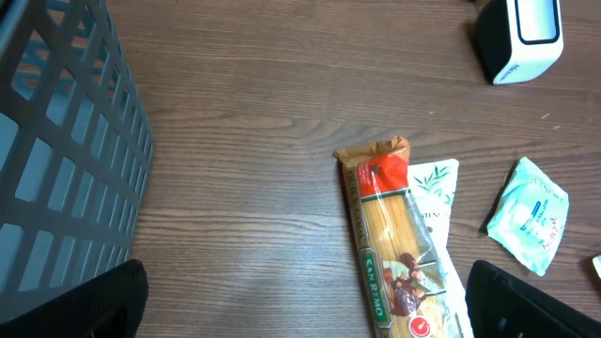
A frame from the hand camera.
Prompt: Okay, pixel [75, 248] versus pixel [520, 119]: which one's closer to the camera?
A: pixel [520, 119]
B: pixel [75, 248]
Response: B: pixel [75, 248]

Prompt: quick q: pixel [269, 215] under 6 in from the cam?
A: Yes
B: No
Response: B: No

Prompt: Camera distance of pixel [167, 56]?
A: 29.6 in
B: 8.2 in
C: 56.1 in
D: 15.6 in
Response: D: 15.6 in

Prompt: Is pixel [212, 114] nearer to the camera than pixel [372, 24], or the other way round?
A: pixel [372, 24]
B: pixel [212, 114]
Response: B: pixel [212, 114]

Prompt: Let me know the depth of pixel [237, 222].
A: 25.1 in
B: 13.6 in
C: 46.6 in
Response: B: 13.6 in

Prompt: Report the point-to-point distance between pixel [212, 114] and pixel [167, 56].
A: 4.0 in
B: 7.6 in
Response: A: 4.0 in

